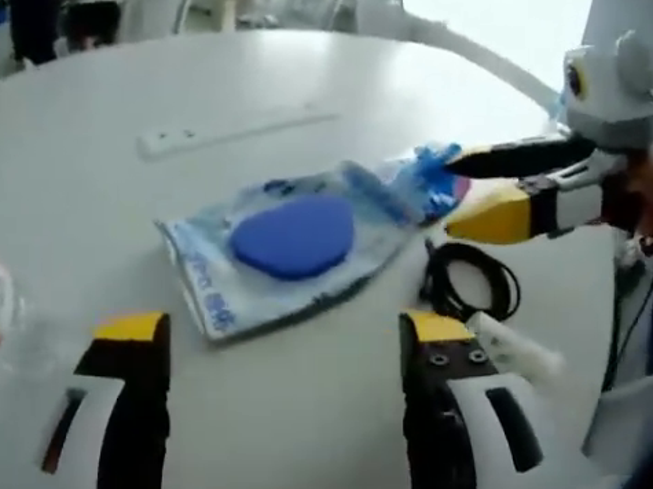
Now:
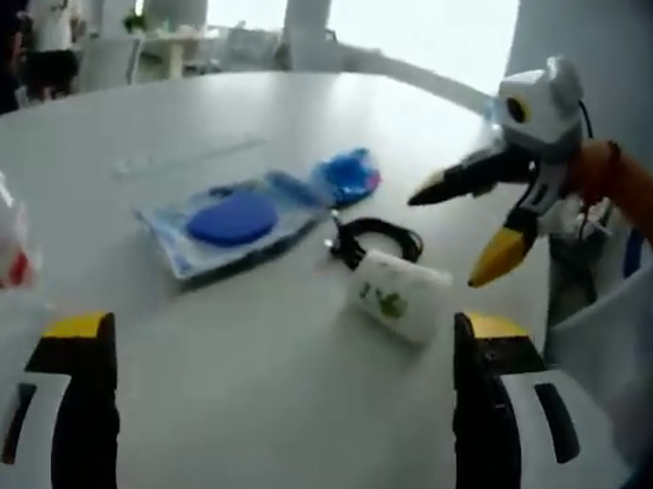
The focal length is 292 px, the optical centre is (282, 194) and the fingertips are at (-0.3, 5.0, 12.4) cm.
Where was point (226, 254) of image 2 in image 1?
[283, 297]
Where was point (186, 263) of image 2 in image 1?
[224, 310]
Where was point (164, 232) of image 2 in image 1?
[194, 256]
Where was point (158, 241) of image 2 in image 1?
[186, 269]
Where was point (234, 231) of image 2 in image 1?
[297, 255]
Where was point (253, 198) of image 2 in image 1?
[325, 201]
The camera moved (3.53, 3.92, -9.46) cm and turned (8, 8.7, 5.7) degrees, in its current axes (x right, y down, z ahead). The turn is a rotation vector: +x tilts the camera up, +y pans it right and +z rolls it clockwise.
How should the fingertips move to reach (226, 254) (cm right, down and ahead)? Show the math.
Same point in image 1: (283, 297)
Lens distortion: small
With the camera's turn undone = (283, 297) rotated by (-8, -8.7, -5.7) degrees = (250, 348)
Shift in y = 348 − 254 = 94 px
Pixels from centre = 348 − 194 = 154 px
Depth = (focal length × move down − pixels from centre × move ahead) / shift = (292 × 3.92 − 154 × (-9.46)) / 94 = (1144.64 − (-1456.84)) / 94 = 2601.48 / 94 = 27.7 cm
Right of the camera ≈ -5.5 cm
Down from the camera ≈ 5.9 cm
Offset = (right, down, depth) − fingertips = (-5.5, 5.9, 27.7) − (-0.3, 5.0, 12.4) = (-5.2, 0.9, 15.3) cm
Would closing now pinch that exact spot? no
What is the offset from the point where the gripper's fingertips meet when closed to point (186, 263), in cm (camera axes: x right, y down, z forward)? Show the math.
Same point in image 1: (224, 310)
Lens distortion: small
With the camera's turn undone = (224, 310) rotated by (-8, -8.7, -5.7) degrees = (186, 375)
Shift in y = 375 − 263 = 112 px
Pixels from centre = 375 − 194 = 181 px
Depth = (focal length × move down − pixels from centre × move ahead) / shift = (292 × 3.92 − 181 × (-9.46)) / 112 = (1144.64 − (-1712.26)) / 112 = 2856.9 / 112 = 25.5 cm
Right of the camera ≈ -8.9 cm
Down from the camera ≈ 6.3 cm
Offset = (right, down, depth) − fingertips = (-8.9, 6.3, 25.5) − (-0.3, 5.0, 12.4) = (-8.6, 1.3, 13.1) cm
Would closing now pinch that exact spot? no
